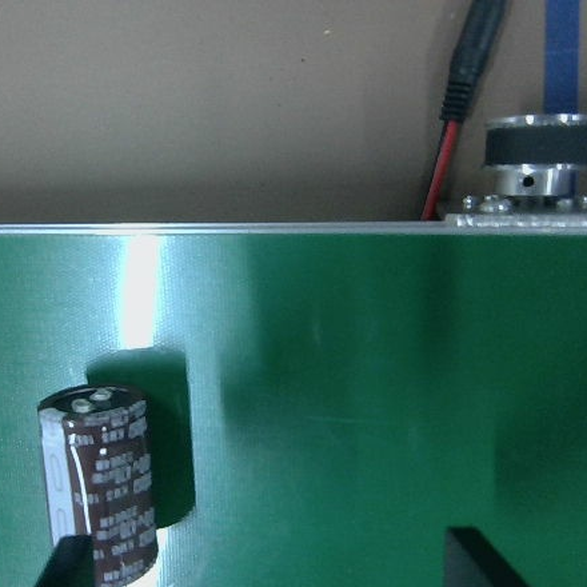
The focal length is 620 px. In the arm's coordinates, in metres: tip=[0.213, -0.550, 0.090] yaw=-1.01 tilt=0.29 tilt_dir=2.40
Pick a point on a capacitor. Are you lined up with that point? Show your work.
Capacitor: pixel (92, 426)
Spot straight below the gripper: (281, 508)
Error right in the image ≈ -0.044 m
Error up in the image ≈ 0.031 m
Image right, in the arm's axes = (cos(yaw), sin(yaw)) = (cos(-1.01), sin(-1.01)) = (0.532, -0.847)
Image up, in the arm's axes = (-sin(yaw), cos(yaw)) = (0.847, 0.532)
Move = error right × image right + error up × image up = -0.044 × (0.532, -0.847) + 0.031 × (0.847, 0.532) = (0.003, 0.054) m
Target = tip + move = (0.213, -0.550) + (0.003, 0.054) = (0.216, -0.496) m
Distance to move = √(0.003² + 0.054²) = 0.054 m
Lined up (within 0.02 m)? 0.054 ≥ 0.02, so no
